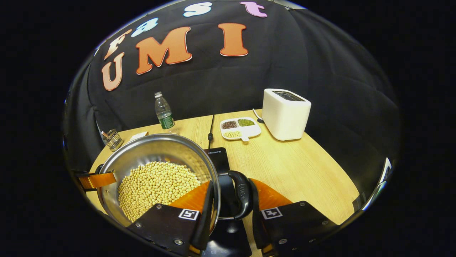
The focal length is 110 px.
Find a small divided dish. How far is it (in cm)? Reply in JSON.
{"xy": [250, 130], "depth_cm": 42.8}
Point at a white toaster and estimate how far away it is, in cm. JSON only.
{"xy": [285, 111], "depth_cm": 29.5}
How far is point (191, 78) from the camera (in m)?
0.550
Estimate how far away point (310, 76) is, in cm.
55.1
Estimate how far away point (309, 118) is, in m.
0.685
